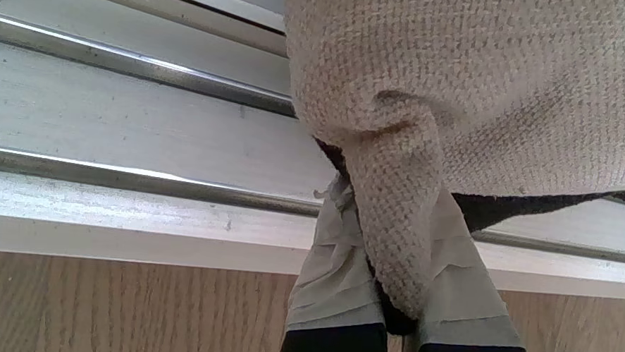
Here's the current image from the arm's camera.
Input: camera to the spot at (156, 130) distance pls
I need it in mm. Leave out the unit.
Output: 195
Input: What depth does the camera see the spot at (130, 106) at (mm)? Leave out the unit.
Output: 190
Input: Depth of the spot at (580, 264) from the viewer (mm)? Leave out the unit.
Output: 325
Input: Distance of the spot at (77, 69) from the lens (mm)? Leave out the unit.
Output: 181
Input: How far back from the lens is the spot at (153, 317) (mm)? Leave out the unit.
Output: 265
